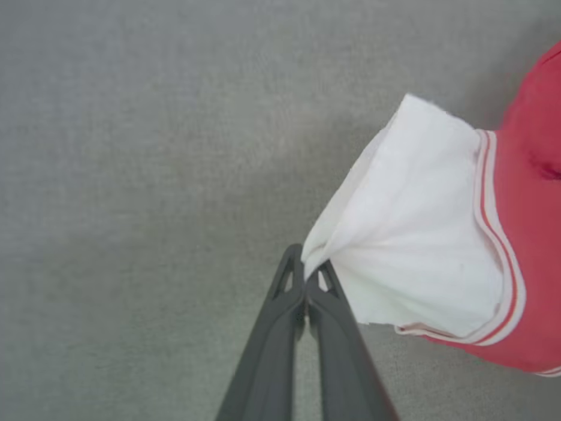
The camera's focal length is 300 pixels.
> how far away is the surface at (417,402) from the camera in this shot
Around 189 millimetres.
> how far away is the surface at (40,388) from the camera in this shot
Around 186 millimetres.
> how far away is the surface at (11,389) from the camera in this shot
Around 186 millimetres.
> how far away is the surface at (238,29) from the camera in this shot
Around 233 millimetres.
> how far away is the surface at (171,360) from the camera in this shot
Around 189 millimetres.
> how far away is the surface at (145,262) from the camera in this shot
Around 198 millimetres.
